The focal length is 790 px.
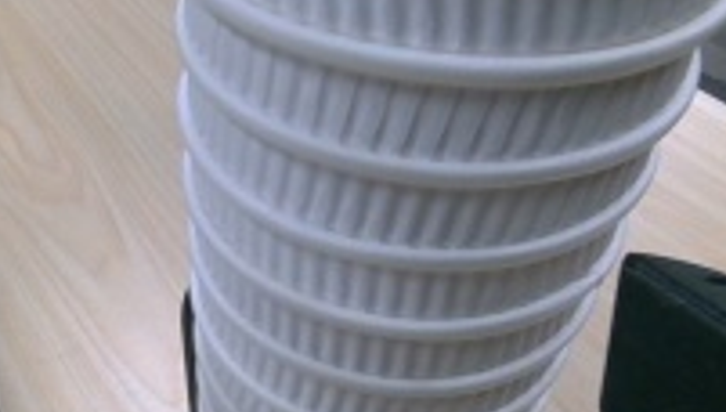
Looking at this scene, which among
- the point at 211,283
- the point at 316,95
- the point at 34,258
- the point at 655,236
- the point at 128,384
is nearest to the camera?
the point at 316,95

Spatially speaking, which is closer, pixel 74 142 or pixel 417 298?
pixel 417 298

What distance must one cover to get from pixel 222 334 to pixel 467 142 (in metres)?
0.067

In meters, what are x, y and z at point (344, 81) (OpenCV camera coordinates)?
(-0.002, -0.015, 0.096)

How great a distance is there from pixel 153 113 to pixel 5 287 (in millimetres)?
143

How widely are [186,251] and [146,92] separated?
0.134 m

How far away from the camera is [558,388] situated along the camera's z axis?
1.089 feet

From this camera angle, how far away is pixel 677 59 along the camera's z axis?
0.105 meters

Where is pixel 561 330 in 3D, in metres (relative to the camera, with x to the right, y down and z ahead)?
(0.033, 0.021, 0.139)

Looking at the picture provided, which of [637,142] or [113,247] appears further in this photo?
[113,247]

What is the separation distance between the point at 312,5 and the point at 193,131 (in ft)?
0.124

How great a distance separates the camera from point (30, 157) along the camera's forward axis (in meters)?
0.409

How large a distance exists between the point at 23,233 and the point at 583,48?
13.14 inches

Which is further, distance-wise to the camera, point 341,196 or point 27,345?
point 27,345

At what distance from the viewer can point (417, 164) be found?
0.101 m

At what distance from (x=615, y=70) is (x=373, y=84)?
0.027m

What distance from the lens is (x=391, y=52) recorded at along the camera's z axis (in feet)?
0.304

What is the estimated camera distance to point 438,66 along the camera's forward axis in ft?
0.303

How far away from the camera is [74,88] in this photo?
0.457 metres

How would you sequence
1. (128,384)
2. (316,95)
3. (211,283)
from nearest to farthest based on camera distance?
(316,95)
(211,283)
(128,384)

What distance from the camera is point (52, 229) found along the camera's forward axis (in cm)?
37.0

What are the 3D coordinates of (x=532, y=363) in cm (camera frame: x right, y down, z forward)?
(2.8, 2.6, 13.6)

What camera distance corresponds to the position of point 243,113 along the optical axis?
0.347 feet
